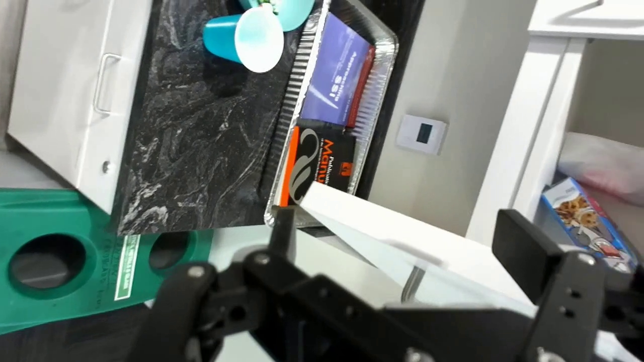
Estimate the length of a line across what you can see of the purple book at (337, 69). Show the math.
Actual size: about 22.3 cm
Opposite edges: (324, 120), (349, 27)
Apparent size = sqrt((349 - 324)^2 + (120 - 27)^2) = 96 px
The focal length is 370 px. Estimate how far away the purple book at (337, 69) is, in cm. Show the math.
Distance = focal length * actual size / apparent size = 370 * 22.3 / 96 = 85.9 cm
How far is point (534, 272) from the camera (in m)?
0.131
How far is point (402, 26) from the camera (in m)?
1.007
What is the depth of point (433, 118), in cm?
94.1
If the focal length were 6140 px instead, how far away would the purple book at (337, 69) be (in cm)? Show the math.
Distance = focal length * actual size / apparent size = 6140 * 22.3 / 96 = 1426.3 cm
